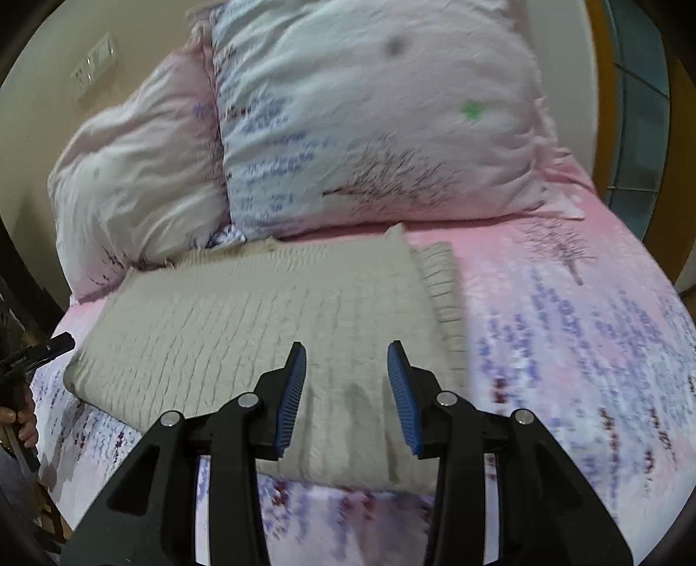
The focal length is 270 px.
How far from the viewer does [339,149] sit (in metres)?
0.24

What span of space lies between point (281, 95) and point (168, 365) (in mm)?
280

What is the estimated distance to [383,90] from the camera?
199 millimetres

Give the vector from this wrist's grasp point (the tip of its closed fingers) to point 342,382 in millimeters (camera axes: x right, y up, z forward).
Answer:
(-4, -20, 21)

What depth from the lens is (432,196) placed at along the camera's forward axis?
9.84 inches

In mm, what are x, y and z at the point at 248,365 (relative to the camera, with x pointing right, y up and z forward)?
(-68, -55, 171)

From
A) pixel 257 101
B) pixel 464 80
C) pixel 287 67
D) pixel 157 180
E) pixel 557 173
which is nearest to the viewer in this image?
pixel 464 80

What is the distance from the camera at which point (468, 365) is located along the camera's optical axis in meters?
0.16

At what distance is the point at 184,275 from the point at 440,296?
1.015ft

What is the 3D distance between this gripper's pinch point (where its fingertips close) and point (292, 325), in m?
0.08

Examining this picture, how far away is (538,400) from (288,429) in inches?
6.04

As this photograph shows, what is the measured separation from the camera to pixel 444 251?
0.21 m

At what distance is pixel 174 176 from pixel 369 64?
276 millimetres

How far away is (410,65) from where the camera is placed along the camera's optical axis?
0.18 meters

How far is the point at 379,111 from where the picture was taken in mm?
210

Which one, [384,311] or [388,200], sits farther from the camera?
[388,200]

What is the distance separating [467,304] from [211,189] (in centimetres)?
34.0

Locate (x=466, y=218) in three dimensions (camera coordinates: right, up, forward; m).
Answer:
(0.131, 0.073, 0.269)

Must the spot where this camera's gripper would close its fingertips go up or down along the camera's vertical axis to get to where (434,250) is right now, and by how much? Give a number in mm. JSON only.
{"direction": "up", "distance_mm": 66}

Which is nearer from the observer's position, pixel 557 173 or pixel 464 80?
pixel 464 80

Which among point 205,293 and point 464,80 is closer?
point 464,80

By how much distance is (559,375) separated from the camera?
0.13 metres

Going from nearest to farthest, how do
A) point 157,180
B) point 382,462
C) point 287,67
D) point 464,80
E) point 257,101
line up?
point 382,462 < point 464,80 < point 287,67 < point 257,101 < point 157,180

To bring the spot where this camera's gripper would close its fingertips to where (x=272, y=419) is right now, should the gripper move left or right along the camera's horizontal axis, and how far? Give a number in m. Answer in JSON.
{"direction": "left", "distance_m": 0.023}

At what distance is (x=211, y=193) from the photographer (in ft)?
1.05

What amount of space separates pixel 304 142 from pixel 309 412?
0.783ft

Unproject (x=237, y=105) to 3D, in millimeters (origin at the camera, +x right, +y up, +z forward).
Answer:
(-128, 210, 243)
